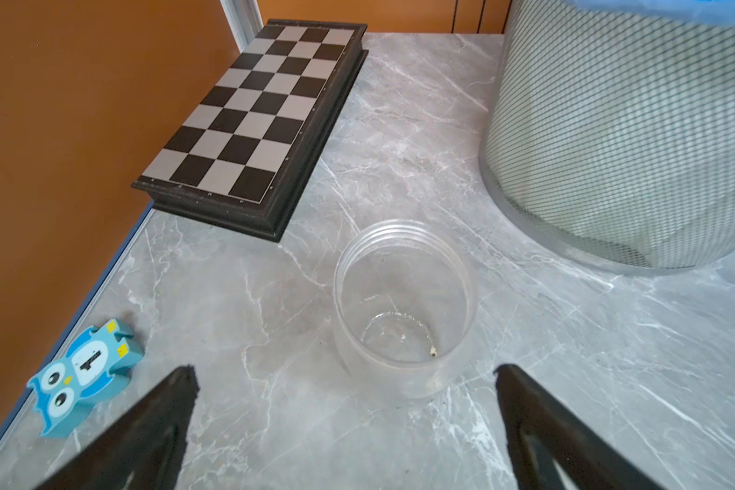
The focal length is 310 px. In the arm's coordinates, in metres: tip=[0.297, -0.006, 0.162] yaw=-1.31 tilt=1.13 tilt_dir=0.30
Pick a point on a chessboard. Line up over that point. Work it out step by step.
Chessboard: pixel (229, 173)
Going straight down, the gripper lands at: (367, 426)
Gap right in the picture ≈ -0.128 m
Gap up in the picture ≈ 0.195 m
Picture right, in the arm's axes = (cos(yaw), sin(yaw)) = (cos(-1.31), sin(-1.31)) = (0.258, -0.966)
Picture up, in the arm's axes = (-sin(yaw), cos(yaw)) = (0.966, 0.258)
Move = gap right · picture right + gap up · picture up = -0.128 · (0.258, -0.966) + 0.195 · (0.966, 0.258) = (0.155, 0.174) m
Target = tip + move = (0.297, -0.006) + (0.155, 0.174) = (0.452, 0.168) m
Length of the move = √(0.155² + 0.174²) = 0.233 m
Lined up to begin with (within 0.02 m)? 0.233 ≥ 0.02, so no
